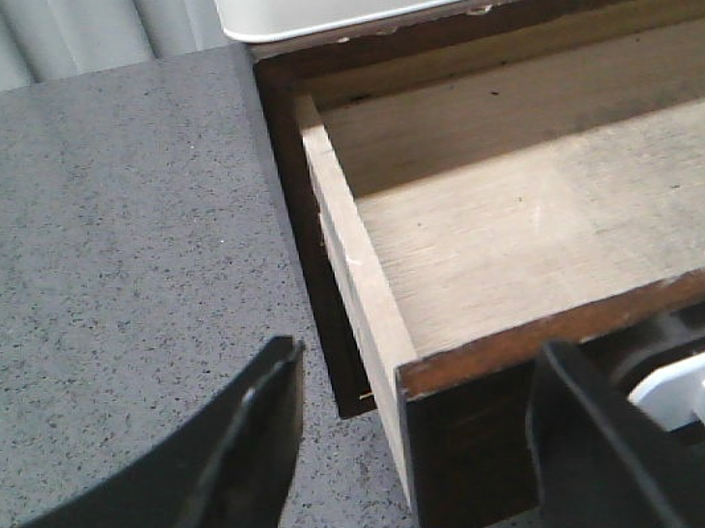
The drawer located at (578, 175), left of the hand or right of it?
right
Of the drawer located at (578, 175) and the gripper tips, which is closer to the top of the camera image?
the drawer located at (578, 175)
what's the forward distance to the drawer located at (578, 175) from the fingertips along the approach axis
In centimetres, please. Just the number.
18.8
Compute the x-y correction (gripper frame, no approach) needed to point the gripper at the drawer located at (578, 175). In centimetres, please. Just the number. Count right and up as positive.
(7.7, -2.4)
